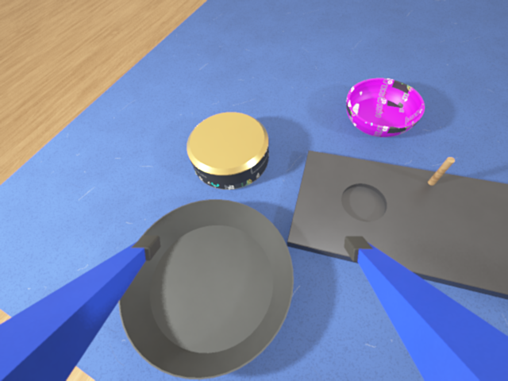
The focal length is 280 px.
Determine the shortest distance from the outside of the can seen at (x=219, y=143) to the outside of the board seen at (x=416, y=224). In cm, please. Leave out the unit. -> 4
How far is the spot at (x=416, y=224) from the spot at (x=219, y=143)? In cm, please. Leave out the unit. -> 20
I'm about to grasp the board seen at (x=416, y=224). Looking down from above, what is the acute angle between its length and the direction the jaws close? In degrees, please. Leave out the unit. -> 15
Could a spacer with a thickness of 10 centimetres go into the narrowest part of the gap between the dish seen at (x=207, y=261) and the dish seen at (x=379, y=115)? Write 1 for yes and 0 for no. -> 1
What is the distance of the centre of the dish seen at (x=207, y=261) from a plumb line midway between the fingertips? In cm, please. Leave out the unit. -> 4
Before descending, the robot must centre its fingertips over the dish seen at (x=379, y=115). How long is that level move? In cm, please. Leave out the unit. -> 24
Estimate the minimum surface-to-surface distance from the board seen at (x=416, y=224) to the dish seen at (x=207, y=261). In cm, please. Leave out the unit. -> 1
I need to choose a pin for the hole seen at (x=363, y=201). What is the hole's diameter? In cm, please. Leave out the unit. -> 4
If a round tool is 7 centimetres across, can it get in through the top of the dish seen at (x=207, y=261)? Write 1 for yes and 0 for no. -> 1
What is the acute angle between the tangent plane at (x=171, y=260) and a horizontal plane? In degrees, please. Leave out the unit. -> 0
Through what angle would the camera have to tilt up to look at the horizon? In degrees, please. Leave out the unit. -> 58
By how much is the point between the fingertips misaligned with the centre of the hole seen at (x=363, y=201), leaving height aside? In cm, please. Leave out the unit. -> 12
